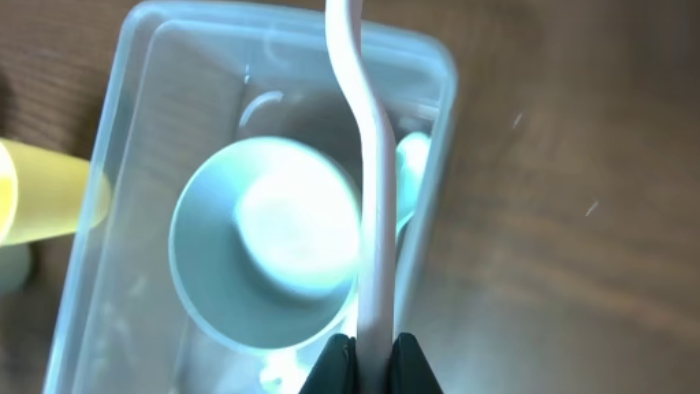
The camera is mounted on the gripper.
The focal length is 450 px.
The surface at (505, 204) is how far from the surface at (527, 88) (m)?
0.072
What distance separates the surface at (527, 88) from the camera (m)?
0.265
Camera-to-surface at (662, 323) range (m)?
0.236
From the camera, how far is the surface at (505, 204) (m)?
0.267
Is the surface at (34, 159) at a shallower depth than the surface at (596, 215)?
no
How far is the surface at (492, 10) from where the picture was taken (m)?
0.274
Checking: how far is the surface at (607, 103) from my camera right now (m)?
0.250
